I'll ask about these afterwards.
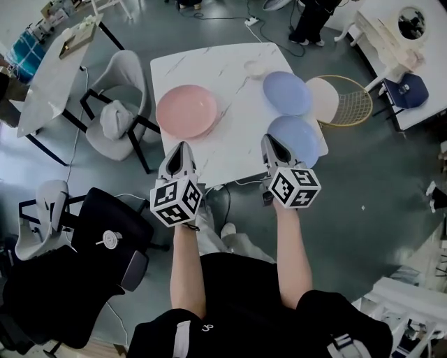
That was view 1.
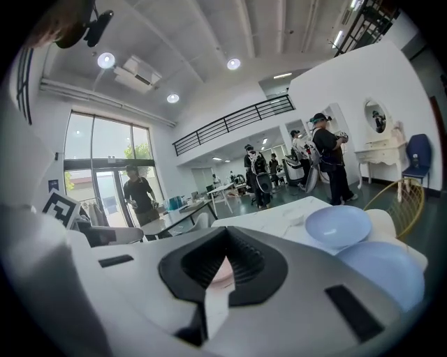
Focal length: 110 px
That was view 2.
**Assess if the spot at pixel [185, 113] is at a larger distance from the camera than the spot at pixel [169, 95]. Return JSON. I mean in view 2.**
{"value": true}

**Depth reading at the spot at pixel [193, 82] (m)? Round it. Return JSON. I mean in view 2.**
{"value_m": 4.1}

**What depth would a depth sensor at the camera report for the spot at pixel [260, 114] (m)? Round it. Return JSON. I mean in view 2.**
{"value_m": 4.0}

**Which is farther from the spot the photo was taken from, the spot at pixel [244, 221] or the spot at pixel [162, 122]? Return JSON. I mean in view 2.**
{"value": "spot at pixel [162, 122]"}

